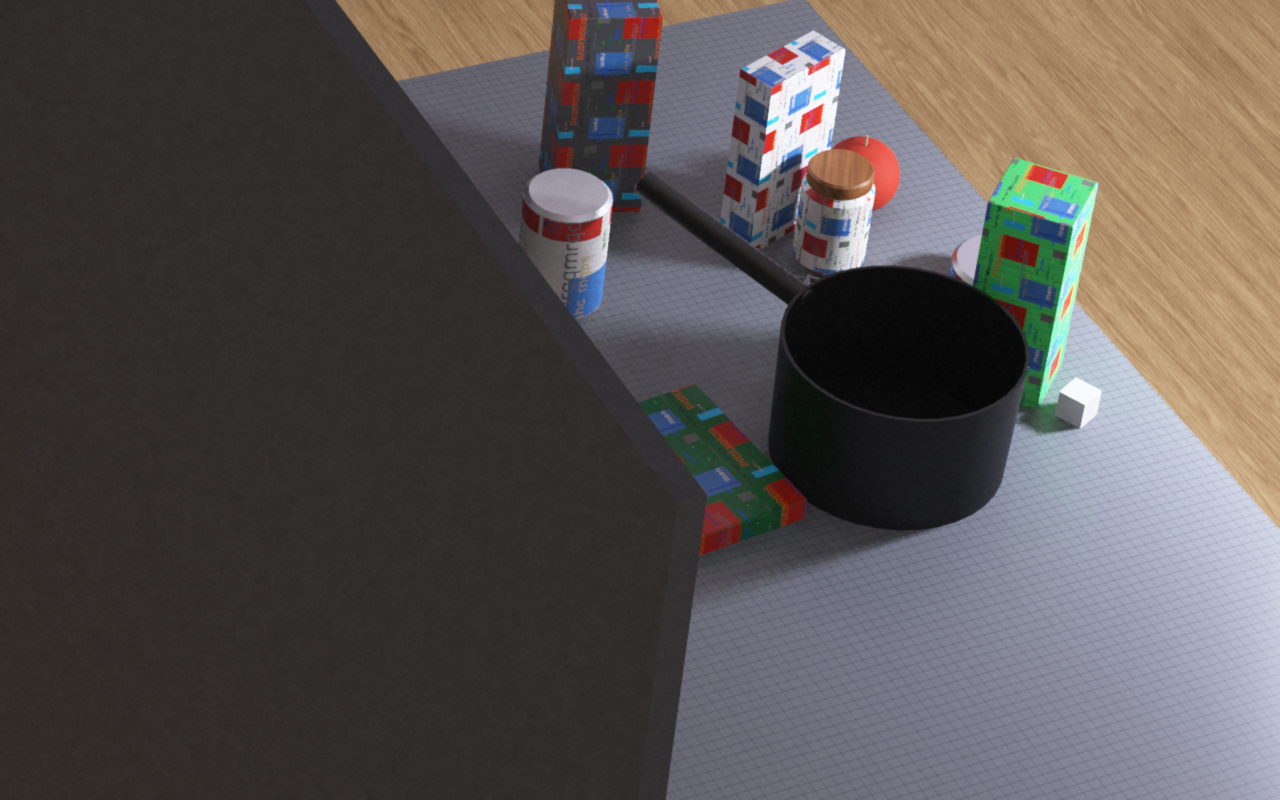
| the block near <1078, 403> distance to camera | 3.42 metres |
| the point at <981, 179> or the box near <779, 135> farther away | The point at <981, 179> |
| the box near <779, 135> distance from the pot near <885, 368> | 0.22 metres |
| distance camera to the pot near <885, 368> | 3.45 metres |
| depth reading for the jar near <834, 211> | 3.51 metres |
